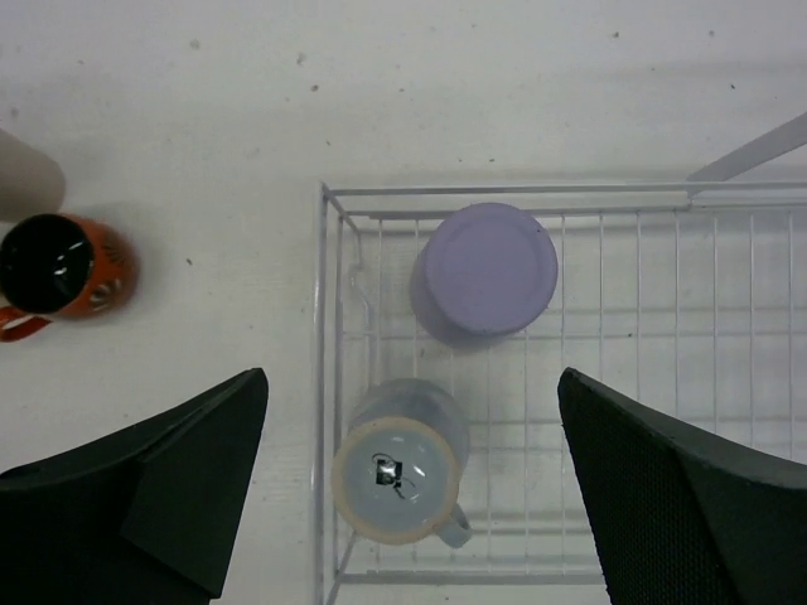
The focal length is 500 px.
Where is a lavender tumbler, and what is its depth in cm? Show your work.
Pixel: (483, 280)
Endpoints: (436, 230), (529, 323)
Apparent span = sqrt((529 - 436)^2 + (323 - 230)^2) = 132 px
True span: about 5.9 cm
Depth = focal length * true span / apparent span = 500 * 5.9 / 132 = 22.3 cm
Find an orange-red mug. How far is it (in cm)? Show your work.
Pixel: (68, 267)
Endpoints: (69, 214), (69, 318)
Apparent span = 318 - 214 = 104 px
True span: about 7.4 cm
Depth = focal length * true span / apparent span = 500 * 7.4 / 104 = 35.6 cm
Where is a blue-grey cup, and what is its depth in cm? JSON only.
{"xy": [401, 456], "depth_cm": 26.1}
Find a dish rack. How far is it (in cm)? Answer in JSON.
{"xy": [679, 305], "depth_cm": 39.0}
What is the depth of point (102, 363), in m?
0.404
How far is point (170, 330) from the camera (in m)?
0.403
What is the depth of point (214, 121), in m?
0.406
